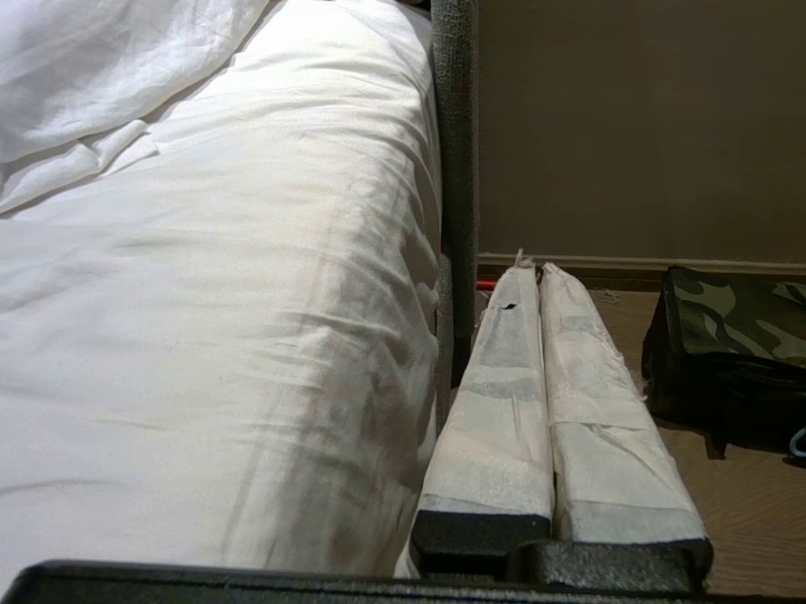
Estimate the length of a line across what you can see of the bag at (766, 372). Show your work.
Real size ≈ 26.5 cm
Endpoints: (756, 447), (779, 281)
Size in pixels = sqrt((779 - 756)^2 + (447 - 281)^2) = 168 px
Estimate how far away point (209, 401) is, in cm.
22.0
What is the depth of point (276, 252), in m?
0.284
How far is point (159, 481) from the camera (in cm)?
19.4
